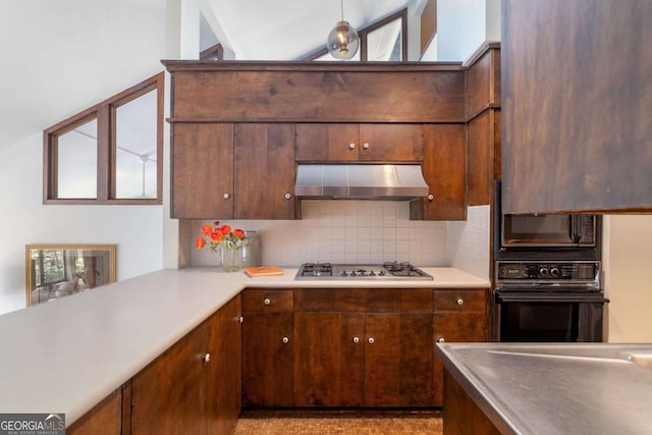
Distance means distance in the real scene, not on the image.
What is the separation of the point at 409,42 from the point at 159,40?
2.81 meters

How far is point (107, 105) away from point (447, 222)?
11.9ft

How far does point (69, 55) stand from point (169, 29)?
3.56ft

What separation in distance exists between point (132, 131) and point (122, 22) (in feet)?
3.57

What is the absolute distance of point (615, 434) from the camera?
671mm

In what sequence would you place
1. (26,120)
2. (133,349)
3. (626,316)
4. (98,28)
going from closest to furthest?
(133,349) → (626,316) → (98,28) → (26,120)

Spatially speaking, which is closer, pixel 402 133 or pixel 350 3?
pixel 402 133

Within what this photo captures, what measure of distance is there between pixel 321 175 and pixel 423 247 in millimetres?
1144

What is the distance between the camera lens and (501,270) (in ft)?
7.28

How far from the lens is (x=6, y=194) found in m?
3.68

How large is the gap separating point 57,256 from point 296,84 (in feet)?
10.6

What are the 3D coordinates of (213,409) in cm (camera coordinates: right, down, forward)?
(-57, 97, 173)

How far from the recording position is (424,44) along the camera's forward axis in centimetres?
363

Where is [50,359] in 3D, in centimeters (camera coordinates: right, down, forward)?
(-82, 42, 101)

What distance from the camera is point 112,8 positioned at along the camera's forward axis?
2.73 m

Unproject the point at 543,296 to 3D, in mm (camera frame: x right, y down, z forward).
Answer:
(1373, 502, 2150)

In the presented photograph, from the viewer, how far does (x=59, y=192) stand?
3.74 m

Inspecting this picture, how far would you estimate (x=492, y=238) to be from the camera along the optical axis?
2.21m

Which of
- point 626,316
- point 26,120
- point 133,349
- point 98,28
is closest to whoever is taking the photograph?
point 133,349

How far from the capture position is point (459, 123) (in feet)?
8.40

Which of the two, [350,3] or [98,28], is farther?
[350,3]

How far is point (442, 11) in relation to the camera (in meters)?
3.01

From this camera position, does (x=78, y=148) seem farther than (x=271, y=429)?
Yes
